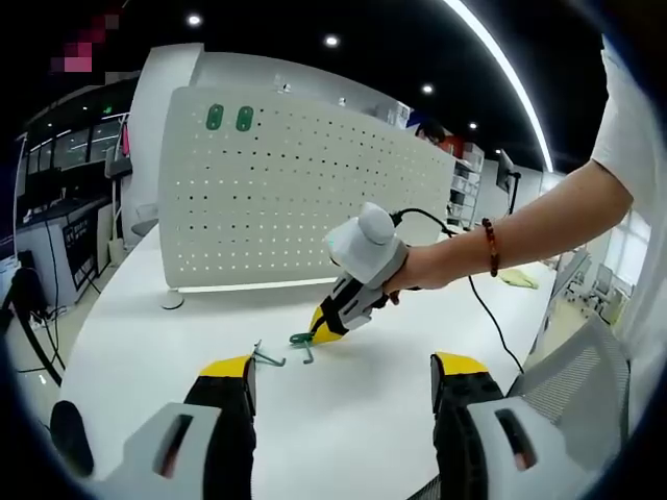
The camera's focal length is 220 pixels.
Which is more close to camera, the surface at (x=273, y=131) or the surface at (x=488, y=147)?
A. the surface at (x=488, y=147)
B. the surface at (x=273, y=131)

B. the surface at (x=273, y=131)

Depth-wise, which is further back, the surface at (x=496, y=97) or the surface at (x=218, y=115)?
A. the surface at (x=218, y=115)
B. the surface at (x=496, y=97)

B. the surface at (x=496, y=97)

For the surface at (x=493, y=181) and the surface at (x=156, y=320), how much farther from the camera is the first?
A. 202.4 cm
B. 405.9 cm

B. 405.9 cm

Let me know the depth of the surface at (x=310, y=406).
A. 12.2 cm
B. 20.1 cm

B. 20.1 cm

If you stretched a string from the surface at (x=156, y=320) straight to the surface at (x=496, y=97), how long would it be?
A. 639.6 cm
B. 1434.9 cm
C. 427.1 cm
D. 958.0 cm

C. 427.1 cm

